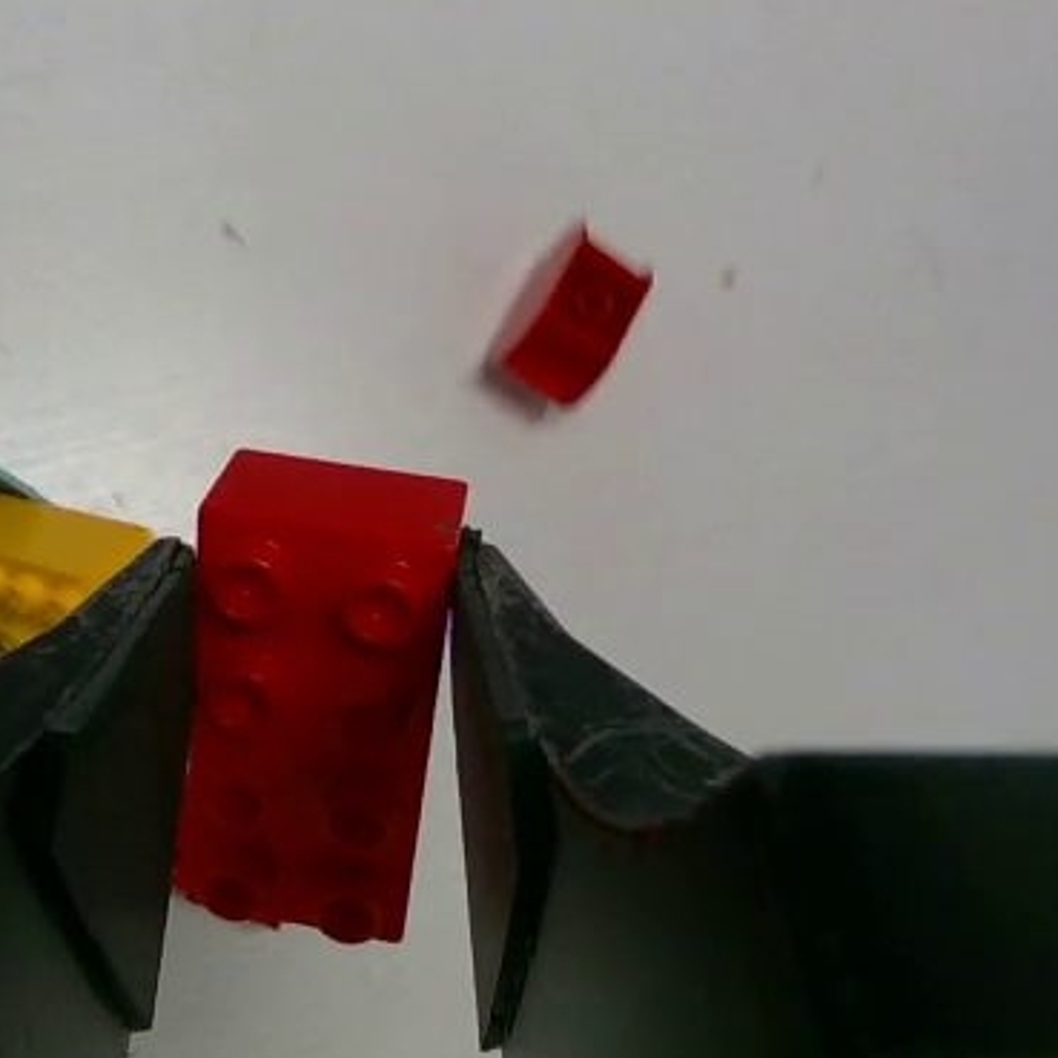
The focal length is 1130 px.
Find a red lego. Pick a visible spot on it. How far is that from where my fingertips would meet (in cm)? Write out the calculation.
Where the fingertips would meet: pixel (325, 567), depth ≈ 14.9 cm
Red lego: pixel (325, 566), depth ≈ 13.4 cm
Forward = object depth − fingertip depth = 13.4 − 14.9 = -1.5 cm
Right of the fingertips ≈ 0.1 cm
Down from the fingertips ≈ -0.2 cm
Total distance = √(forward² + right² + down²) = √((-1.5)² + 0.1² + (-0.2)²) = 1.5 cm
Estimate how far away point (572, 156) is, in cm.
45.0
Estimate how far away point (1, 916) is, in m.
0.067
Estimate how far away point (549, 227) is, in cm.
44.0
